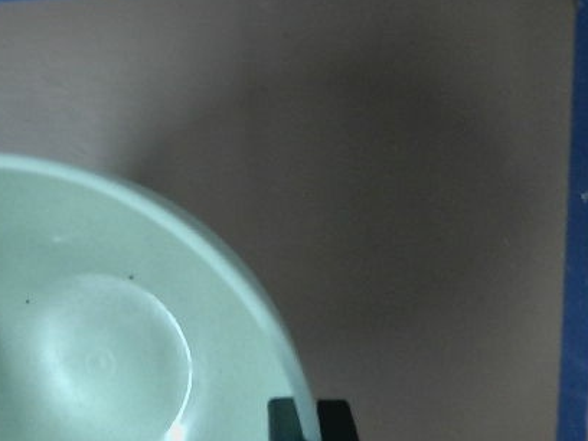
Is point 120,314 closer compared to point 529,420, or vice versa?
point 120,314

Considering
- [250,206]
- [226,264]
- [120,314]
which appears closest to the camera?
[226,264]

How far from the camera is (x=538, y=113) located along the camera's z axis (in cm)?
20.6

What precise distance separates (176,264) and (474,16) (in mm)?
114

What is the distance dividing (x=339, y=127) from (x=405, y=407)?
10.0 centimetres

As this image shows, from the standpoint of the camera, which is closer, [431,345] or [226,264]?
[226,264]

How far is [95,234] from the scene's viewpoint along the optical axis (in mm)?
188

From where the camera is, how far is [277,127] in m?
0.217

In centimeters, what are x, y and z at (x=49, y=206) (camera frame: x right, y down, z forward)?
(-6.7, -0.4, 18.0)

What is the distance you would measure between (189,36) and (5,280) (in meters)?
0.094

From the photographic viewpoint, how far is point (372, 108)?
211mm

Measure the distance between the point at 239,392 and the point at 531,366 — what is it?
0.339ft

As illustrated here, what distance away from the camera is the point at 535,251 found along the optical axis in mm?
218

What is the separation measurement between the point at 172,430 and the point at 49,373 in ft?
0.134

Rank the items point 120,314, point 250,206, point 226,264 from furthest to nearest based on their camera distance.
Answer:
point 250,206 → point 120,314 → point 226,264

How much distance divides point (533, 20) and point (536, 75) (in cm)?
1.6

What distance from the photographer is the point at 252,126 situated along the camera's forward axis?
217mm

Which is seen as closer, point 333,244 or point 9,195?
point 9,195

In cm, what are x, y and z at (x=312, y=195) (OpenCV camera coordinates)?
(0.6, -0.8, 22.1)

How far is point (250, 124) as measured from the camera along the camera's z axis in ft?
0.713

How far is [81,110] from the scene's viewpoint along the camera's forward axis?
22.3cm

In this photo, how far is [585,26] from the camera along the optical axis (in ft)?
0.650

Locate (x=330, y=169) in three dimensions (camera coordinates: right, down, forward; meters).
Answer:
(0.012, -0.017, 0.218)
